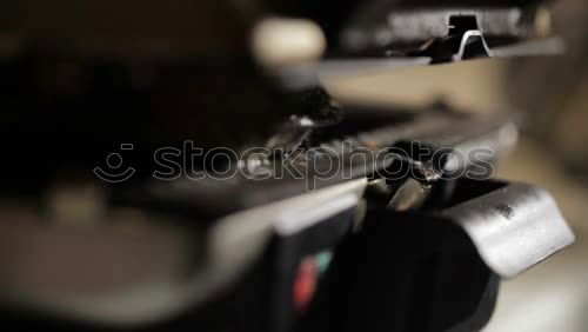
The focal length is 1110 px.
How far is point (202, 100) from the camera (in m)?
0.305
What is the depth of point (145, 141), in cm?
30.3
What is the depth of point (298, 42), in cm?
29.5
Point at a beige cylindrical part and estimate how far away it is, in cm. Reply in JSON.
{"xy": [287, 41], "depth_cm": 29.8}
